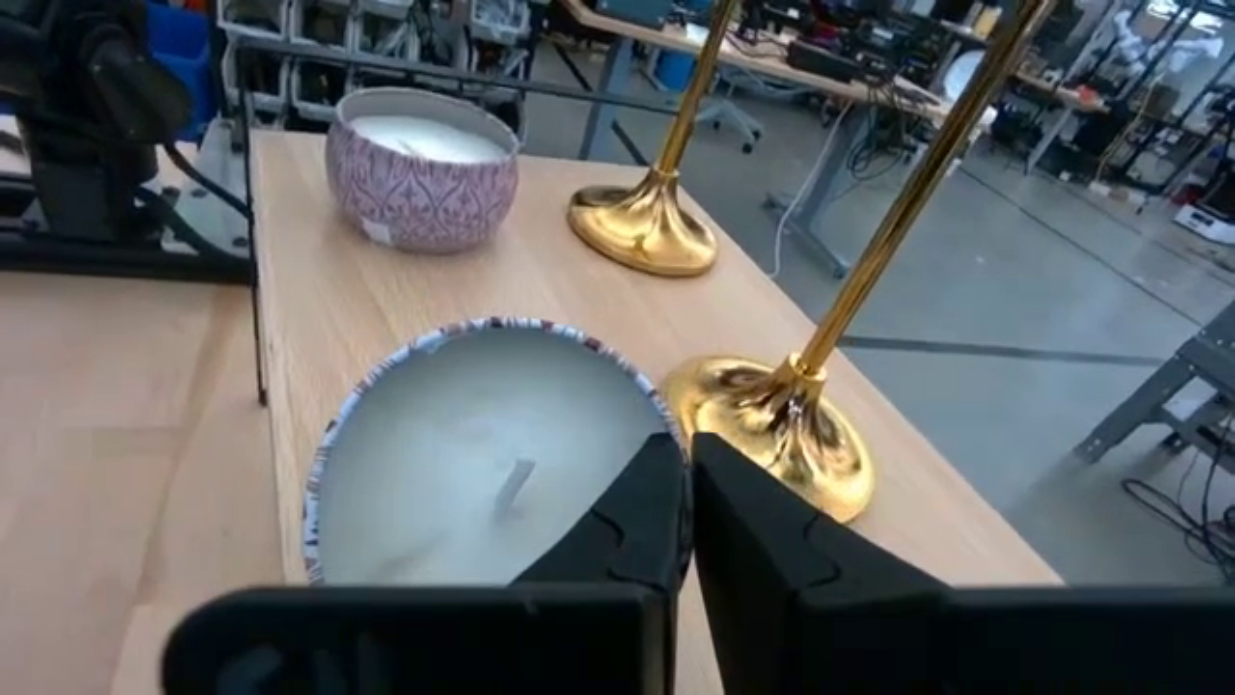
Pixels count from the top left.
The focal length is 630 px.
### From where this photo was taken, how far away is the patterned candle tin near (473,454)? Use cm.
11.0cm

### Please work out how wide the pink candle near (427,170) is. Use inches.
2.3in

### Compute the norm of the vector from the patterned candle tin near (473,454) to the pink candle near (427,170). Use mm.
111mm

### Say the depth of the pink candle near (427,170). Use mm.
187mm

